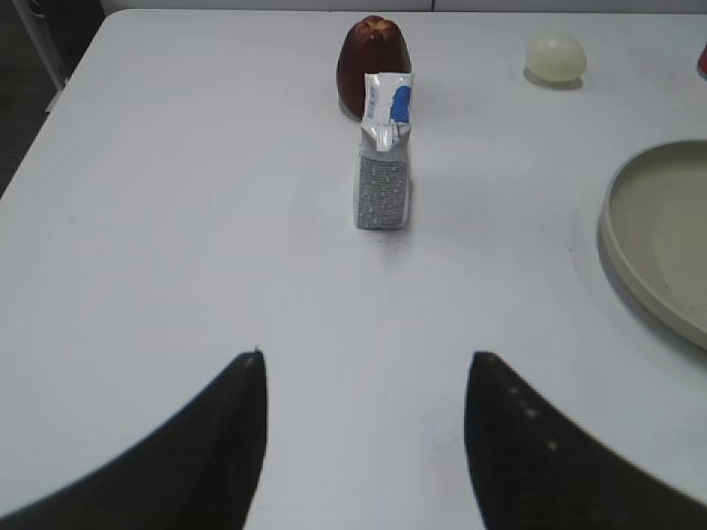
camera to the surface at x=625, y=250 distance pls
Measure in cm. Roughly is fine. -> approximately 41 cm
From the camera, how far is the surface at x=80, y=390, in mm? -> approximately 321 mm
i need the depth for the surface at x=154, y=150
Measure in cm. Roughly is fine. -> approximately 46 cm
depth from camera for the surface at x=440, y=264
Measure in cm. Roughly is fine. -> approximately 40 cm
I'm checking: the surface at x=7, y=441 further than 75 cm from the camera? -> no
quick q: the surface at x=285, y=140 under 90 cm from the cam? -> yes
